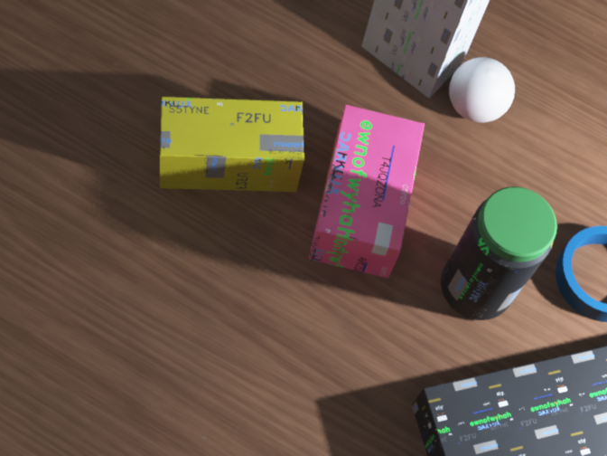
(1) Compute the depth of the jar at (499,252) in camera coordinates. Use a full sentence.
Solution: In camera coordinates, the jar at (499,252) has a depth of 0.974 metres.
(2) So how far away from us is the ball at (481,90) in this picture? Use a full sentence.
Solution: The image puts the ball at (481,90) at a depth of 1.144 metres.
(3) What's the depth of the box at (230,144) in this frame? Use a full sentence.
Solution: From the look of it, the box at (230,144) is 1.076 metres from the camera.
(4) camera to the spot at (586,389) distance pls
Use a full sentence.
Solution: The distance between the lens and the spot at (586,389) is 1.025 metres.
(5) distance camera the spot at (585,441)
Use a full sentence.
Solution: From the look of it, the spot at (585,441) is 1.004 metres from the camera.
